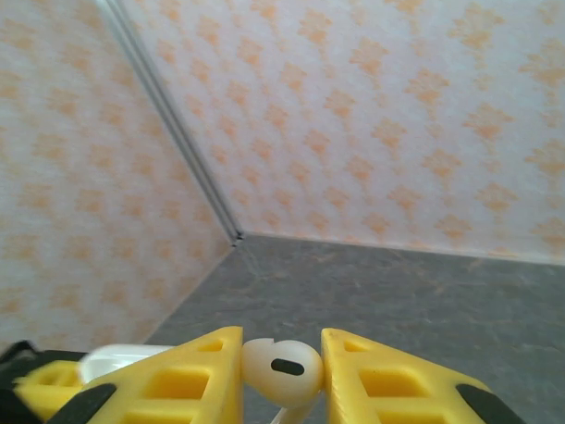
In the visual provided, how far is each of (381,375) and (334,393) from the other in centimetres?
1.0

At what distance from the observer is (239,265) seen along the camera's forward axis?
84.7 centimetres

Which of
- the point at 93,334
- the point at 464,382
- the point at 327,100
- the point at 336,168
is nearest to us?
the point at 464,382

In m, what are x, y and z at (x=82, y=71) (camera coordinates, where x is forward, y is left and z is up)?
(0.718, 0.400, 0.281)

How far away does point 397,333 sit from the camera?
20.84 inches

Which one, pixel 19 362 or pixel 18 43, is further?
pixel 18 43

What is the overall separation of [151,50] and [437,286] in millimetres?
743

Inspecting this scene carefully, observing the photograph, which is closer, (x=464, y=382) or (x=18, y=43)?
(x=464, y=382)

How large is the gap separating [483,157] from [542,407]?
318 millimetres

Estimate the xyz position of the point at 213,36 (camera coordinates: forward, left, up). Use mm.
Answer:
(665, 129, 325)

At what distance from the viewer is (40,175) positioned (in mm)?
669

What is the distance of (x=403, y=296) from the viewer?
0.580 m

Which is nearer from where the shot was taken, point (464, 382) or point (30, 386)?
point (464, 382)

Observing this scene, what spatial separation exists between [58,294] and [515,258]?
814mm

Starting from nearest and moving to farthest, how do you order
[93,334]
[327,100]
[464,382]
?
[464,382]
[327,100]
[93,334]

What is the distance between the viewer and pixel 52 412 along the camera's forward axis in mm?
172

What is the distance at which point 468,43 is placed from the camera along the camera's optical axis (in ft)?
1.455

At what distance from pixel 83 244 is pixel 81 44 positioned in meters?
0.400

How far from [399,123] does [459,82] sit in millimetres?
104

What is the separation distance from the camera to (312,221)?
0.816 metres

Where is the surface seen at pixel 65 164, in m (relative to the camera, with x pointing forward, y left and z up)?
(0.699, 0.422, 0.093)

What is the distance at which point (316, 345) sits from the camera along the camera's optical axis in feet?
1.866

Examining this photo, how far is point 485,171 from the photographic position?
528 mm
